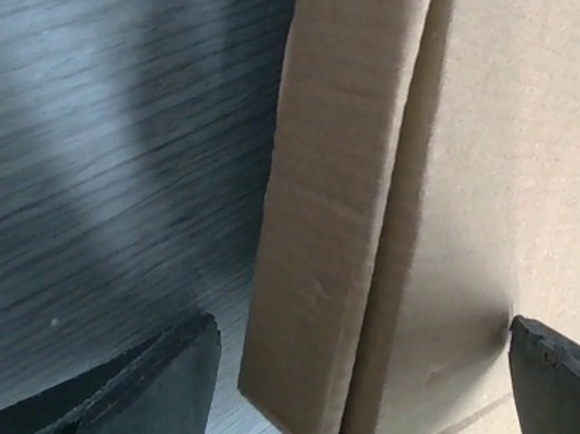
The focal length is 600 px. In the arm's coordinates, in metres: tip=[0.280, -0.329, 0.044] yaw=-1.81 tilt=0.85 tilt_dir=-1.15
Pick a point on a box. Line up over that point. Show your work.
Box: pixel (500, 52)
Where the gripper would land: (361, 325)
Error right in the picture ≈ 0.012 m
Error up in the picture ≈ 0.066 m
Picture right, in the arm's axes = (cos(yaw), sin(yaw)) = (cos(-1.81), sin(-1.81)) = (-0.237, -0.972)
Picture up, in the arm's axes = (-sin(yaw), cos(yaw)) = (0.972, -0.237)
Move = error right × picture right + error up × picture up = 0.012 × (-0.237, -0.972) + 0.066 × (0.972, -0.237) = (0.061, -0.027) m
Target = tip + move = (0.280, -0.329) + (0.061, -0.027) = (0.341, -0.356) m
Distance to move = √(0.061² + (-0.027)²) = 0.067 m
Lined up before the move (within 0.02 m)? 0.067 ≥ 0.02, so no
